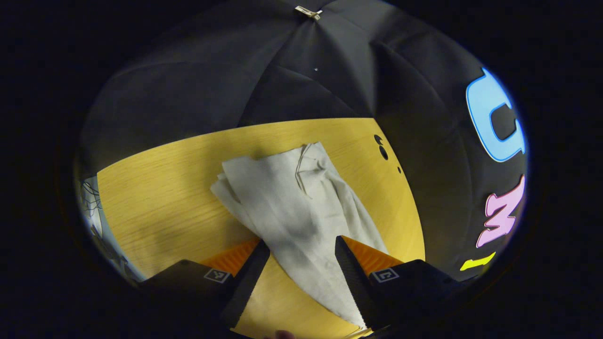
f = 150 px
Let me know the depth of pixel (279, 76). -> approximately 468 mm
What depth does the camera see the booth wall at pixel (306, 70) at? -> approximately 459 mm
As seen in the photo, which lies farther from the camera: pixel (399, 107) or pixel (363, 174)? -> pixel (399, 107)
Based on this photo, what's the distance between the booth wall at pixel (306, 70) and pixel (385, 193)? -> approximately 558 mm
